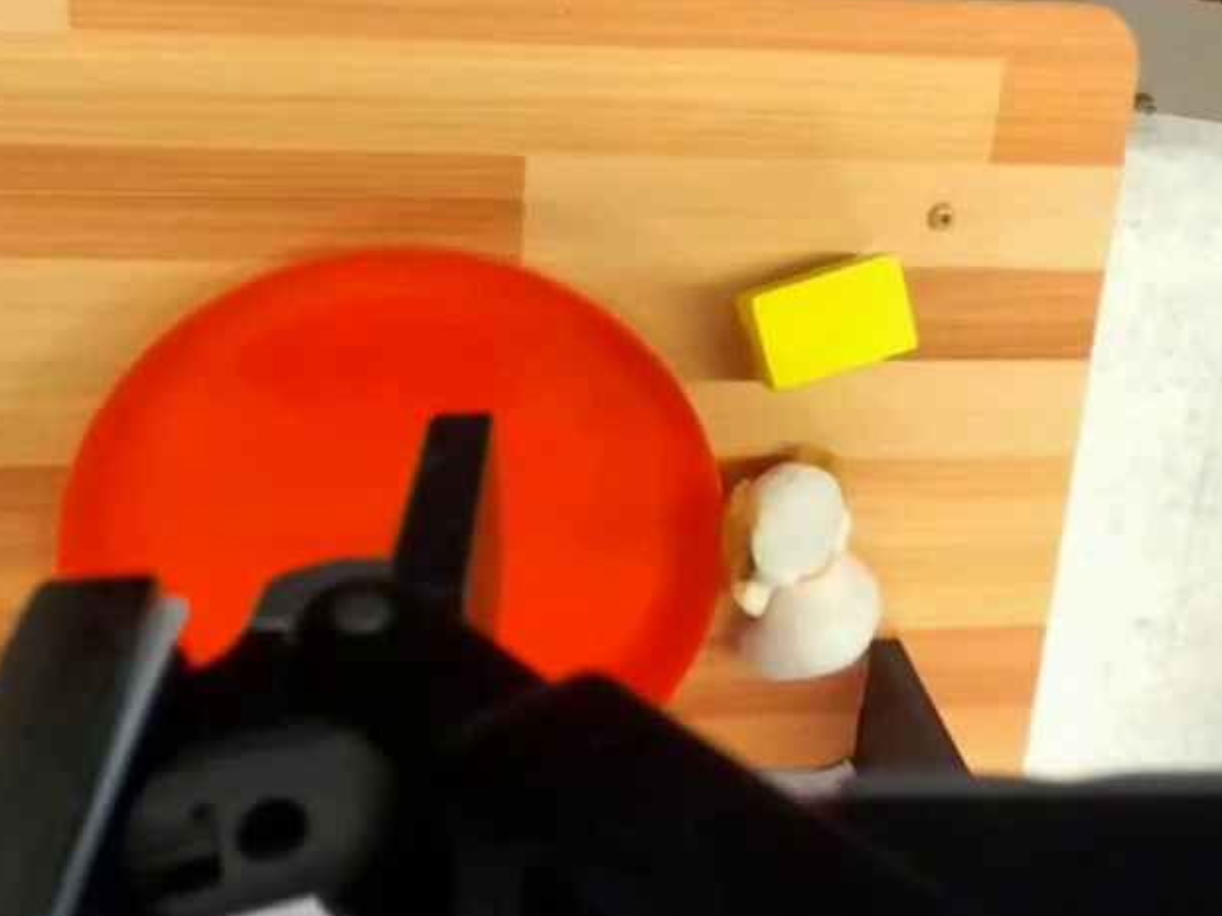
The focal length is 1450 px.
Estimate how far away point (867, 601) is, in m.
0.433
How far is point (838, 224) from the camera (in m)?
0.419
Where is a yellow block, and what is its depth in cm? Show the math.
Location: (832, 320)
Edge pixels: (749, 345), (909, 295)
Apparent span = √((909 - 749)² + (345 - 295)²) = 168 px
Real span ≈ 4.8 cm
Depth = focal length × real span / apparent span = 1450 × 4.8 / 168 = 41.4 cm
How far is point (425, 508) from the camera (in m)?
0.132
